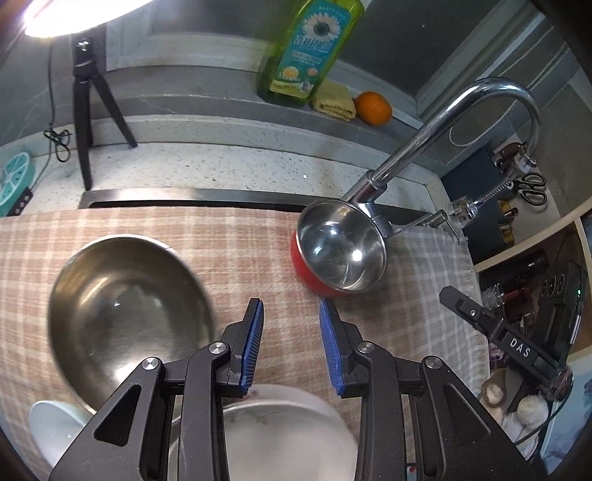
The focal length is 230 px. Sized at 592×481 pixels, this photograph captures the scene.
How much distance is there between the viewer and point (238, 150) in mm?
345

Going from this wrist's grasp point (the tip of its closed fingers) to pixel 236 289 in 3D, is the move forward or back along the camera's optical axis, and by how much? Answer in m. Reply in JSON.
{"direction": "forward", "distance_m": 0.095}

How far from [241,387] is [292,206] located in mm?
293

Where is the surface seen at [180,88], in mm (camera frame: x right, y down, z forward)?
(-166, -232, 248)

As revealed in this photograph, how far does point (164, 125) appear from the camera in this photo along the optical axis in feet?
0.883

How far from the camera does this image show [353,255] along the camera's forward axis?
0.270m

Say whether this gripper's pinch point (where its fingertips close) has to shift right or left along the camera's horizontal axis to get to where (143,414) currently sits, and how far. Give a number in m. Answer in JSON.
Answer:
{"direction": "left", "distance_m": 0.042}

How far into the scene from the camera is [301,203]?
345mm

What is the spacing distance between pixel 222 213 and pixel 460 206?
14.44 inches

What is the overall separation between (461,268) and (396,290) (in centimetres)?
26.7

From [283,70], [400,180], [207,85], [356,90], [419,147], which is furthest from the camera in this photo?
[400,180]

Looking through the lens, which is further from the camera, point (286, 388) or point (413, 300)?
point (413, 300)

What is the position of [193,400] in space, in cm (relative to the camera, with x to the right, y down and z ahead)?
(-2.8, 4.4, 4.9)

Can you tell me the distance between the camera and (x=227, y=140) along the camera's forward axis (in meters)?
0.332

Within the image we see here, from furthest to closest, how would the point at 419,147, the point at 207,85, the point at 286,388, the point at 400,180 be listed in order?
the point at 400,180 > the point at 207,85 > the point at 419,147 > the point at 286,388

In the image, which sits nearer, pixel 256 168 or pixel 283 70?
pixel 283 70

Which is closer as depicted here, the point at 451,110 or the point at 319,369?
the point at 451,110

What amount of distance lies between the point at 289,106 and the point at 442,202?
447 mm

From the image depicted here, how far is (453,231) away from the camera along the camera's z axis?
17.07 inches

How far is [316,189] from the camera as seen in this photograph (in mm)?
372

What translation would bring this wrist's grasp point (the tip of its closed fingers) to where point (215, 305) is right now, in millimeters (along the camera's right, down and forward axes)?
(-76, 25, 81)

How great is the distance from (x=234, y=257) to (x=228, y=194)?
0.110 m

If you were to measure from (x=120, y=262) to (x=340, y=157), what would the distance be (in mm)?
400

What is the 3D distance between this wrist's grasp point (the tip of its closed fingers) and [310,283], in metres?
0.101

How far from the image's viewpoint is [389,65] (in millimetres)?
370

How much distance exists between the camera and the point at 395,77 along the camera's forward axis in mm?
405

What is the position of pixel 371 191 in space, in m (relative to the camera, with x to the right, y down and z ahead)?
(0.104, -0.071, 0.279)
